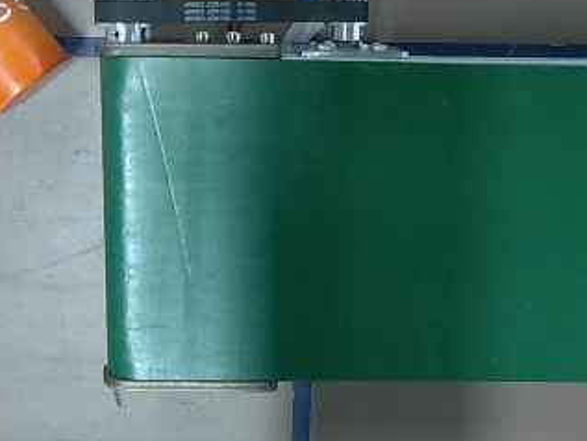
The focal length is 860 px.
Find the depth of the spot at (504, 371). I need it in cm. 40.8 cm.
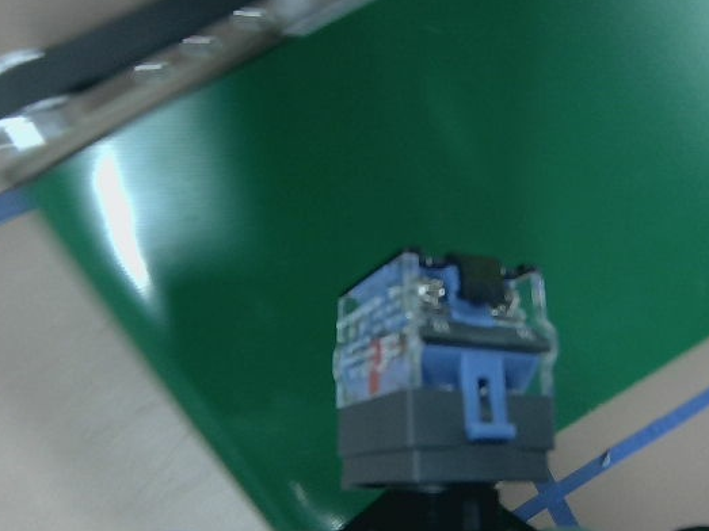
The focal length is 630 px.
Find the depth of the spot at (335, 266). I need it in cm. 18.7 cm.
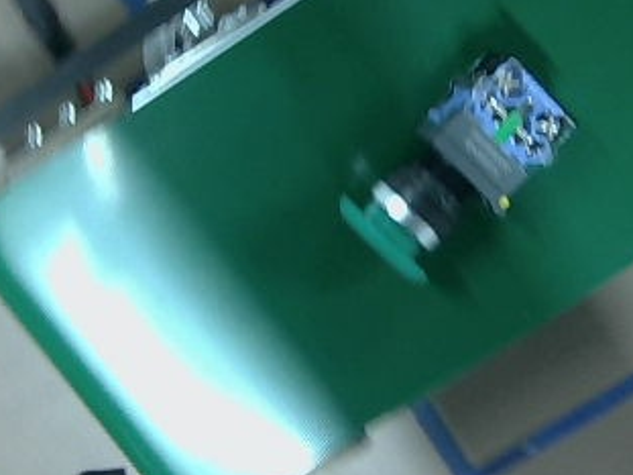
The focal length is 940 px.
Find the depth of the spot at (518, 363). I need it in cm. 46.1 cm.
